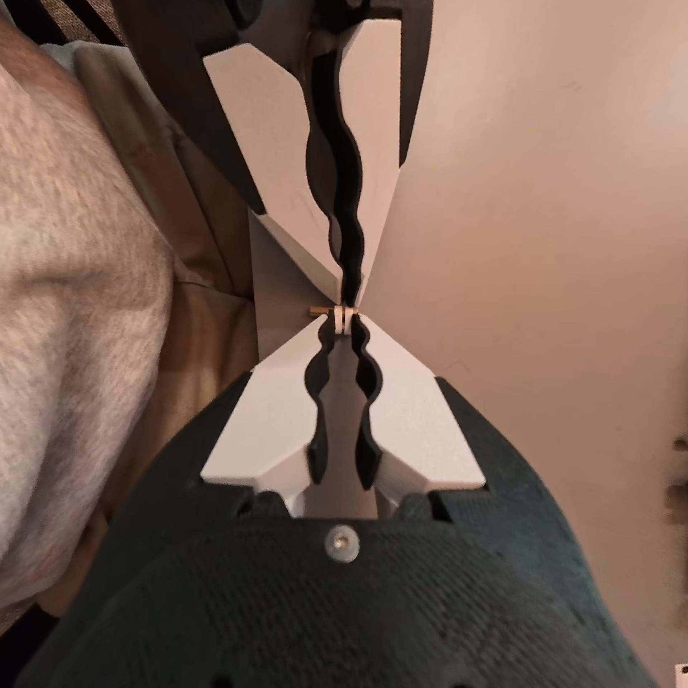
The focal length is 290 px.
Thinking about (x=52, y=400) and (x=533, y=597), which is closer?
(x=533, y=597)

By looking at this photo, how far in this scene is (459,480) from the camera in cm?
6.4

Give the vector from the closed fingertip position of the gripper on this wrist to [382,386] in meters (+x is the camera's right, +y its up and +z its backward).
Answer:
(0.012, -0.028, 0.063)

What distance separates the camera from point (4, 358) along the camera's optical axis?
0.098 meters

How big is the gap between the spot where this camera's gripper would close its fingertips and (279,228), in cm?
6.0

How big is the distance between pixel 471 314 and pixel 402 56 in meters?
0.113

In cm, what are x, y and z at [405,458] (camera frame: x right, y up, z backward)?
(1.5, -2.7, -6.8)

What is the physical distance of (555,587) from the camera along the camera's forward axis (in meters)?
0.048

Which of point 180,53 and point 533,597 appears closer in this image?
point 533,597

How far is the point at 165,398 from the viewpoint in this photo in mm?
183

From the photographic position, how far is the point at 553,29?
14.4 centimetres

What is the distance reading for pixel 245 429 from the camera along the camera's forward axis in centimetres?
7.5

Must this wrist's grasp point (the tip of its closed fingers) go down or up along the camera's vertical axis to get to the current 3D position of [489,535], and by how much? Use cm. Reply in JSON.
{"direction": "down", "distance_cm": 5.1}

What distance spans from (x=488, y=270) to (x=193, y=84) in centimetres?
14.5

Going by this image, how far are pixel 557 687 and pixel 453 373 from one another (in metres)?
0.132

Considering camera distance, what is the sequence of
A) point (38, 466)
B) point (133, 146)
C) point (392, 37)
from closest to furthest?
point (392, 37) < point (38, 466) < point (133, 146)

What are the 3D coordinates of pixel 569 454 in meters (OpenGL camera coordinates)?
(0.127, -0.062, -0.163)

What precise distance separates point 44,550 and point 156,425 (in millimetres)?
69

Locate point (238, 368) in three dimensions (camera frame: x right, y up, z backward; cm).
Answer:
(-7.2, -1.7, -19.8)

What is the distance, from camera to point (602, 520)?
0.165 m

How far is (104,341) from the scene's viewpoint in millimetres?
136

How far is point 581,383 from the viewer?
15.9 centimetres

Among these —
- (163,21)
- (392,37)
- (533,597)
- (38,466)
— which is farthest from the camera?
(38,466)

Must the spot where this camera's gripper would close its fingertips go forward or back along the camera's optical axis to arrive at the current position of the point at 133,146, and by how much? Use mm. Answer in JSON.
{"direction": "forward", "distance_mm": 29}

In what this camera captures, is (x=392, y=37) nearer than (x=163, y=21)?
No

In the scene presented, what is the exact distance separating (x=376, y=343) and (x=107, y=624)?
9.2 cm

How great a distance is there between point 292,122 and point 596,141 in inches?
6.34
